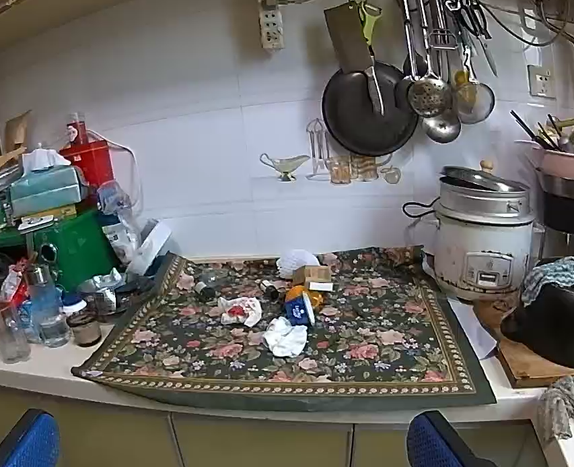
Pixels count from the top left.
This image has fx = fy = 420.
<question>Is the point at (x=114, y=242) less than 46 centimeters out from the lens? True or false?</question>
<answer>False.</answer>
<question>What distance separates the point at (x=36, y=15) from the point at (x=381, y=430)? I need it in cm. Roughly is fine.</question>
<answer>Around 130 centimeters.</answer>
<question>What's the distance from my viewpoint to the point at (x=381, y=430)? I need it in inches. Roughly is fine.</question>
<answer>Around 25 inches.</answer>
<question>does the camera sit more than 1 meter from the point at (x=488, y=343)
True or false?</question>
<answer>False.</answer>
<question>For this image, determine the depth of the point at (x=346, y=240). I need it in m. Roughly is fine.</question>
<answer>Around 1.14 meters.</answer>
